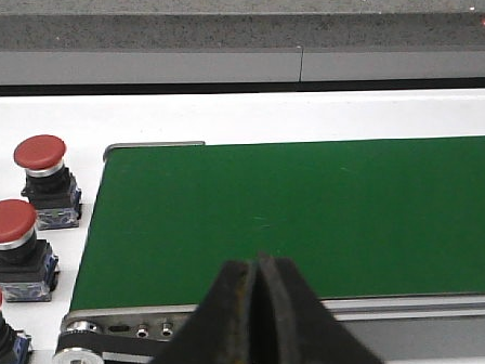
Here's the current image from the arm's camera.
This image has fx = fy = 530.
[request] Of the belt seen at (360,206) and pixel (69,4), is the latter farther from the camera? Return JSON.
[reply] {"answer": true}
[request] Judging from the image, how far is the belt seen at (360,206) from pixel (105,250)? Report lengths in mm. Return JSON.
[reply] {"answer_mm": 173}
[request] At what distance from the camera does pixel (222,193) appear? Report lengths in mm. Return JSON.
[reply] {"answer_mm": 380}
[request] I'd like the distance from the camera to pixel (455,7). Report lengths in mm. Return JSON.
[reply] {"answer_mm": 540}
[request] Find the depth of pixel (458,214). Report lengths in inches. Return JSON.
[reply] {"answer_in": 14.2}
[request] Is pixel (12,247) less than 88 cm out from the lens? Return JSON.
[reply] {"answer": true}
